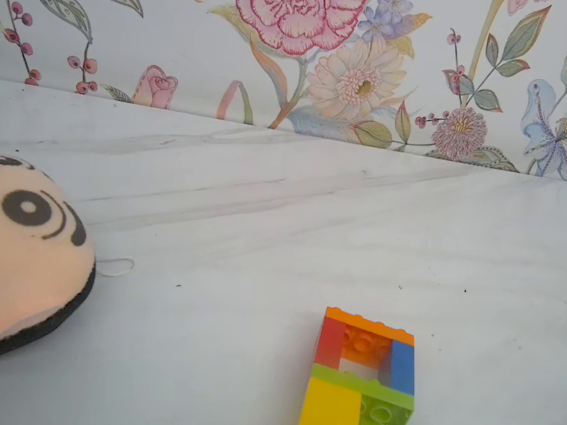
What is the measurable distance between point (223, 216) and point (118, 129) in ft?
0.577

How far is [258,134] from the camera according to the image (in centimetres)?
56.6

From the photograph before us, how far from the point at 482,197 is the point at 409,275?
23.8 centimetres

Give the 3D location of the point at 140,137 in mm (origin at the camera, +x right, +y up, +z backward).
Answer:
(-152, 76, -494)

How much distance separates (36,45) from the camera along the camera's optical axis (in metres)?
0.548

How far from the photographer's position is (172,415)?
248 mm

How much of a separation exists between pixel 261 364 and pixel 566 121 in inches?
25.87

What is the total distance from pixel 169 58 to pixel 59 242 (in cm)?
38.6

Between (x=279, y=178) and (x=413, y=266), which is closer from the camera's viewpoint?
(x=413, y=266)

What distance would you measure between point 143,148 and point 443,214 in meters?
0.346

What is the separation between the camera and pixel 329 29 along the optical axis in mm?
564

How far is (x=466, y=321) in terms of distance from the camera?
0.355 m

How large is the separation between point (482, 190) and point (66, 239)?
1.704 ft

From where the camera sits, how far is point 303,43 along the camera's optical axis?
1.870 feet

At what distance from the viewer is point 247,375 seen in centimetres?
27.6

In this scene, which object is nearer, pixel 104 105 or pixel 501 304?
pixel 501 304

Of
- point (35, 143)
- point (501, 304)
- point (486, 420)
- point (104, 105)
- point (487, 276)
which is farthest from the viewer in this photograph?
point (104, 105)

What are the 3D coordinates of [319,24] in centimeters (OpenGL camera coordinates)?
(4.9, 22.7, -55.9)

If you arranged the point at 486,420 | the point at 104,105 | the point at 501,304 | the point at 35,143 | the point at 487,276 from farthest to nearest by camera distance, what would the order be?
the point at 104,105, the point at 35,143, the point at 487,276, the point at 501,304, the point at 486,420

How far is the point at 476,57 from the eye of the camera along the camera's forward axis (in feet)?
1.962

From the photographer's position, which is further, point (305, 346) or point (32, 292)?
point (305, 346)

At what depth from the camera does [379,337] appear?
0.283 metres

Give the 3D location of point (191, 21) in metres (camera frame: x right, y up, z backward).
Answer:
(-0.108, 0.217, -0.547)
